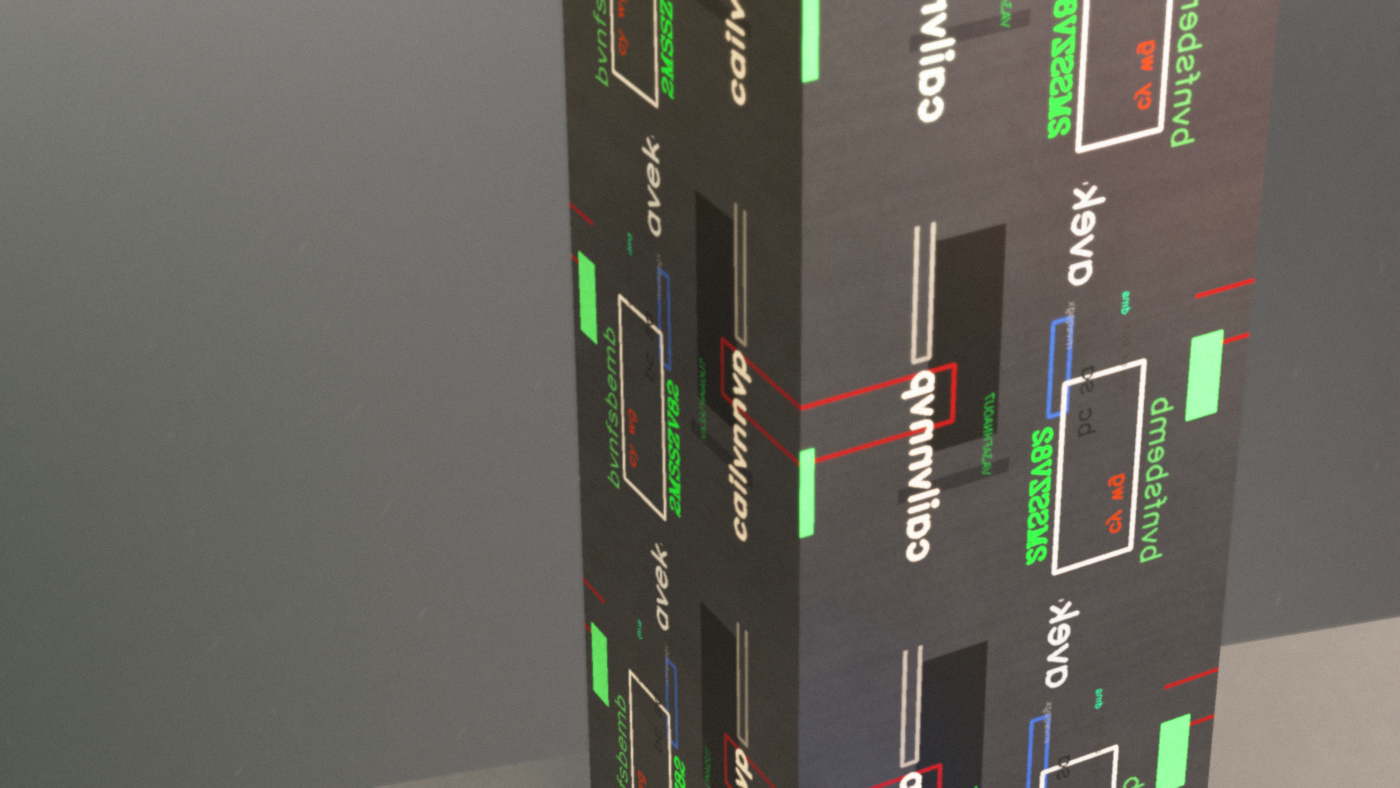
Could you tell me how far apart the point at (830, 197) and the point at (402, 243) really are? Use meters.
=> roughly 2.355m
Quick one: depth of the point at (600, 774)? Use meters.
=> roughly 0.496m
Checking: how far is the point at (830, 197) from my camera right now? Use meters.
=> roughly 0.382m
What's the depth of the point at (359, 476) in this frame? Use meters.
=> roughly 2.370m
